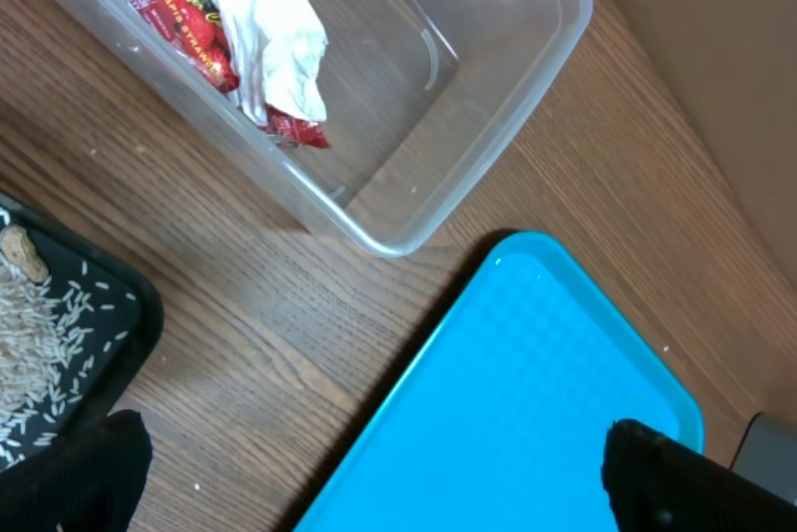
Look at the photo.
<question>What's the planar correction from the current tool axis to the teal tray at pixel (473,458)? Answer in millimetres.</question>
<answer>right by 67, down by 198</answer>
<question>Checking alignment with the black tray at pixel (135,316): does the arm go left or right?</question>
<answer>left</answer>
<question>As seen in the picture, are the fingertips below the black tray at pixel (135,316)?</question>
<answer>yes</answer>
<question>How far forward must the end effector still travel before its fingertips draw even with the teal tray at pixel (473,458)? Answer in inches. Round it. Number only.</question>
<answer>7</answer>
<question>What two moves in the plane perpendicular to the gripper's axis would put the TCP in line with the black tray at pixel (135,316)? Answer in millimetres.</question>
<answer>left by 122, down by 56</answer>
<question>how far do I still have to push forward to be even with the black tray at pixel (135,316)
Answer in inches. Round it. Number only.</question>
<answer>5</answer>
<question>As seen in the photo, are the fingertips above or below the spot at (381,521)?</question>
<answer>above</answer>
